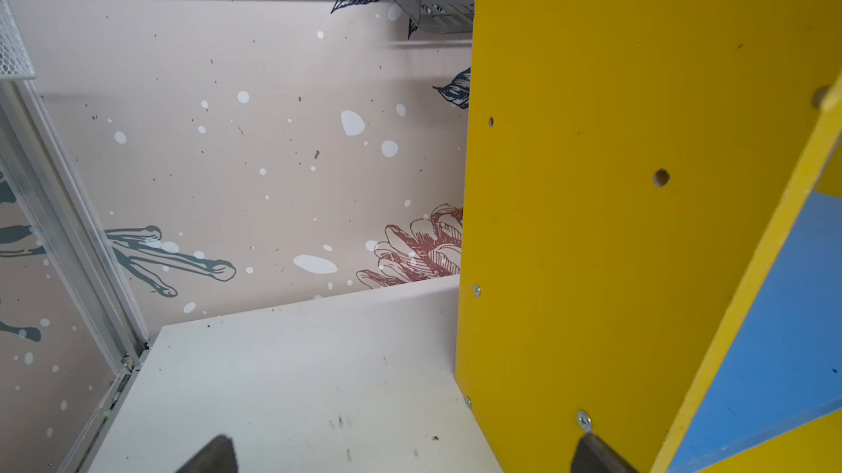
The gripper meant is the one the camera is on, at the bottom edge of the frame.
Q1. How far are the fingers' ends from the blue board at 814,349? Use centimetres. A rough figure will do. Say it as you would aloud.
A1. thirty centimetres

